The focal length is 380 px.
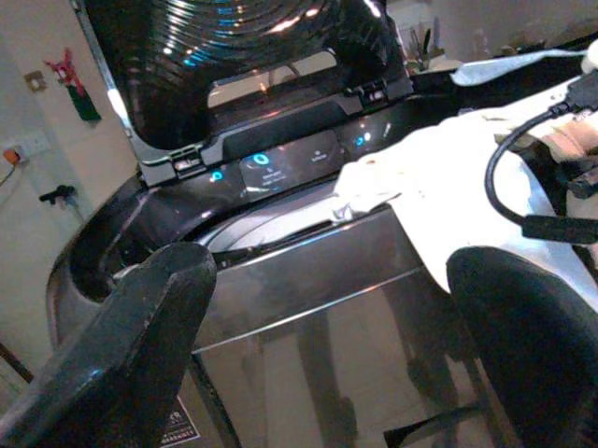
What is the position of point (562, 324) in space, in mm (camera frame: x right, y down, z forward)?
(45, 17, 65)

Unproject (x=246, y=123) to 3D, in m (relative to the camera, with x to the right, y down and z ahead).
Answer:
(-0.096, -0.179, 0.657)

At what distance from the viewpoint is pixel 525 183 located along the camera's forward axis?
27.3 centimetres

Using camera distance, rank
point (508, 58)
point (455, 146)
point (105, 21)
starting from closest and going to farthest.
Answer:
point (455, 146) → point (508, 58) → point (105, 21)

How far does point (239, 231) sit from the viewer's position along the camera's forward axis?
0.73m

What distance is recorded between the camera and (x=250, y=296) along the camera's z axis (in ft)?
0.93

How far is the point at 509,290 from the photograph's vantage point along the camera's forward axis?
0.255ft

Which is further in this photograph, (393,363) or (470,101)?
(470,101)

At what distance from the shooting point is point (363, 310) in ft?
0.98

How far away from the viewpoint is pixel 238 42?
59.1 cm

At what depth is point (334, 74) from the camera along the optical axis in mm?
666

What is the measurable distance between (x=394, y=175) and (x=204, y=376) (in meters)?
0.22

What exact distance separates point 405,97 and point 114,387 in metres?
0.71

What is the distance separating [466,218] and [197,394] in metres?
0.24

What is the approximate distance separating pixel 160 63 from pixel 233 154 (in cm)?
18.0

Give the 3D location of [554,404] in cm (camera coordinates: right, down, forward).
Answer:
(4.4, 3.1, 6.6)

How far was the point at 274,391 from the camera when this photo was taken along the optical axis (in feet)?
1.01

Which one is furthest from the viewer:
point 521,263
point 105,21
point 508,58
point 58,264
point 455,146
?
point 105,21

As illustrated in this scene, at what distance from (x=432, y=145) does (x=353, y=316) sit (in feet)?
0.49

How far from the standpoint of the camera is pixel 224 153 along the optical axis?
2.172 feet

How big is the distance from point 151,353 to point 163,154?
61.5 cm

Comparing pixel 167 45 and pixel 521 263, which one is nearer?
pixel 521 263

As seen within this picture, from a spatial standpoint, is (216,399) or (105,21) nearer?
(216,399)
